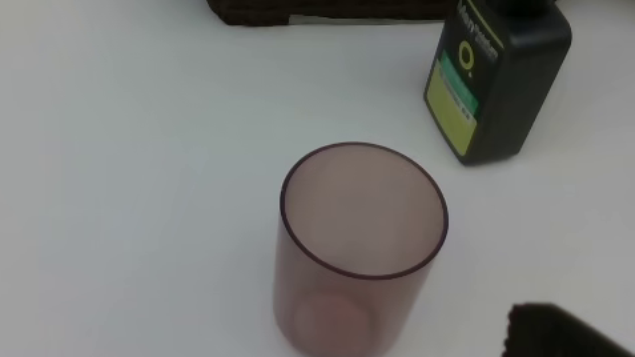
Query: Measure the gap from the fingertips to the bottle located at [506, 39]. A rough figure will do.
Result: 12 inches
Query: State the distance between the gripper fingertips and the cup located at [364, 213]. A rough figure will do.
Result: 10 inches
